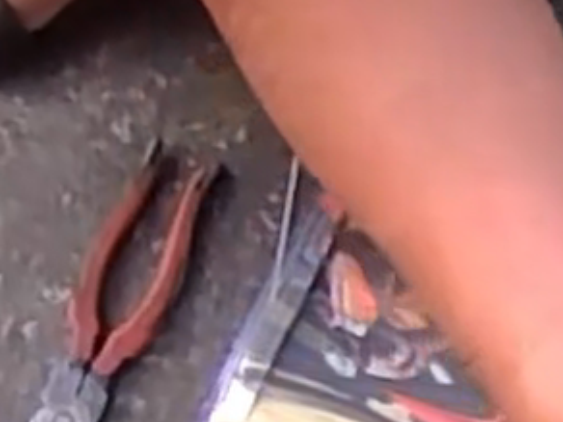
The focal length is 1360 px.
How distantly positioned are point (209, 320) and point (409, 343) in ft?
0.32

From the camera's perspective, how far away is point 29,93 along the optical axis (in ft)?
2.32

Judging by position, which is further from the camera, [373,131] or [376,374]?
[376,374]

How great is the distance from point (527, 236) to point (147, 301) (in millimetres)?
327

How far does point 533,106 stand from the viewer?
388 millimetres

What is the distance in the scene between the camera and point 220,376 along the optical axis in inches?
25.40

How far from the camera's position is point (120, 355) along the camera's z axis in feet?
2.13

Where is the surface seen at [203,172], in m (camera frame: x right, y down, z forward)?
(-0.040, -0.020, 0.691)

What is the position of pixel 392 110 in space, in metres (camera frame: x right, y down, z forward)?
(0.031, -0.028, 0.380)

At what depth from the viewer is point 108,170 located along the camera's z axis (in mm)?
694

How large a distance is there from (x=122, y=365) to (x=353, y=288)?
4.69 inches

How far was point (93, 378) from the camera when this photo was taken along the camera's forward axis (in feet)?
2.12

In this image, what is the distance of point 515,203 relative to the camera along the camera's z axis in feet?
1.21

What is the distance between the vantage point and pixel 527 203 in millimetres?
369

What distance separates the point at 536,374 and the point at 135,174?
370 millimetres

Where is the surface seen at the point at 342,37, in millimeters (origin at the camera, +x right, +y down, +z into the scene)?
(17, -49, 389)

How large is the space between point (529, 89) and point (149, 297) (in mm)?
312

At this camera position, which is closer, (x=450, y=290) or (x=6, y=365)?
(x=450, y=290)

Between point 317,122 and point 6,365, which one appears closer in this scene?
point 317,122

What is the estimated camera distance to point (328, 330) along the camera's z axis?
658mm

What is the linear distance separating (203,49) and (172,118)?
47mm
